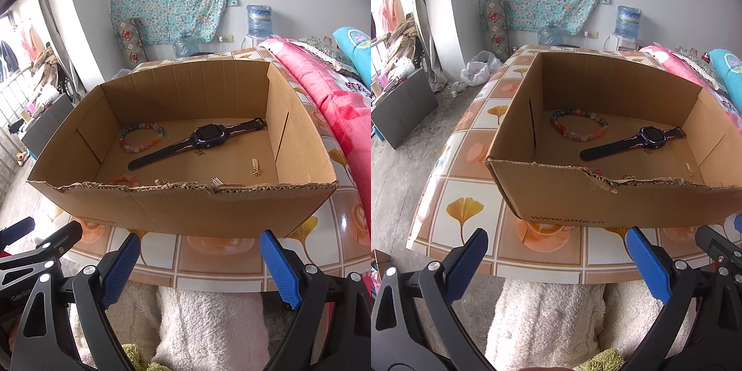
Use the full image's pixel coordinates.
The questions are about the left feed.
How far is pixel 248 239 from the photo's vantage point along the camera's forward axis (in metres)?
0.180

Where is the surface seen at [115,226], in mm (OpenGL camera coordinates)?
(-97, -55, -222)

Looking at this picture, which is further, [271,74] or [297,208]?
[271,74]

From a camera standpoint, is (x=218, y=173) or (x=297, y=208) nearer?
(x=297, y=208)

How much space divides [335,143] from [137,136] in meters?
0.356

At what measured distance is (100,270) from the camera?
0.071 meters

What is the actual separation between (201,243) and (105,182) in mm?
185

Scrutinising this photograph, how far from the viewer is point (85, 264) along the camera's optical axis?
0.199 metres

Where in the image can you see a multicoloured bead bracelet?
[142, 137]

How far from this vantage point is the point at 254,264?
163 mm

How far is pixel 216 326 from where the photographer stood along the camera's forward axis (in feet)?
0.482

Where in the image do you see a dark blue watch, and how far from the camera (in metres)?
[208, 136], 0.255 metres

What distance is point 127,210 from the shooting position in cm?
14.6

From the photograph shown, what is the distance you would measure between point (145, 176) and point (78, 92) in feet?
6.224

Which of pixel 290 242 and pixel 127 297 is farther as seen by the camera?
pixel 127 297

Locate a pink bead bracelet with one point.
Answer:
[123,178]

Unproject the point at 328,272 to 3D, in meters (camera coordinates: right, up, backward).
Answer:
(0.158, -0.098, -0.128)

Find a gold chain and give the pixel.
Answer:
(163,181)

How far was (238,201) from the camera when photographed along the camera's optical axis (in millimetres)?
104

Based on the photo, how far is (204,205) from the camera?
115mm

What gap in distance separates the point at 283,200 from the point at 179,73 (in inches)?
9.66

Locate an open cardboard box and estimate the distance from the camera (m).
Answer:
(172, 211), 0.133 m
